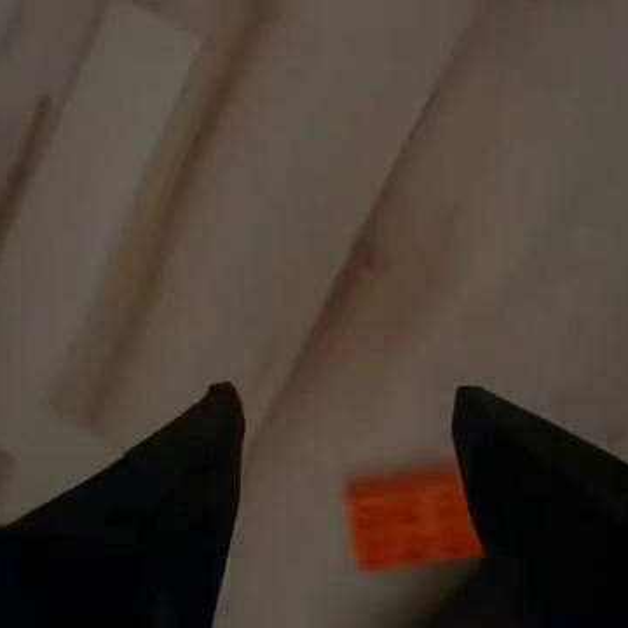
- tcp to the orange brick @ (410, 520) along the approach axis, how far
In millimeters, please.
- 90 millimeters
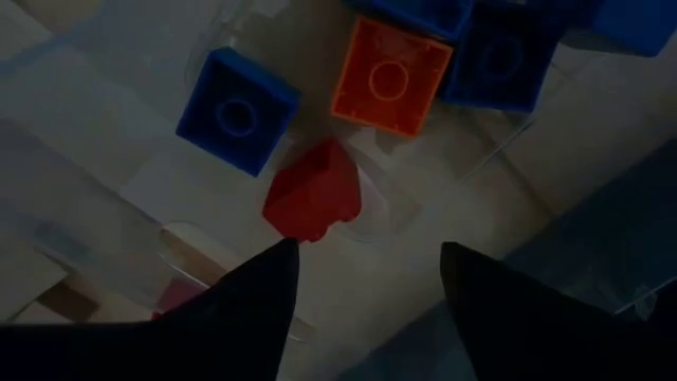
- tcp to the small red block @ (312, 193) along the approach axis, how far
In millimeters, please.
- 17 millimeters
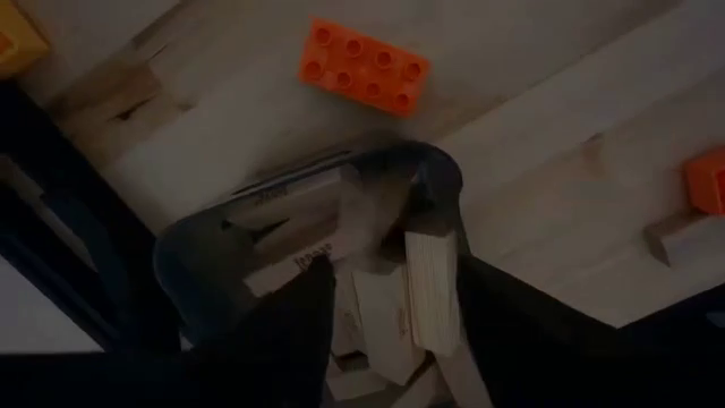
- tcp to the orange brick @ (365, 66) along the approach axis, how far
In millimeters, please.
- 106 millimeters
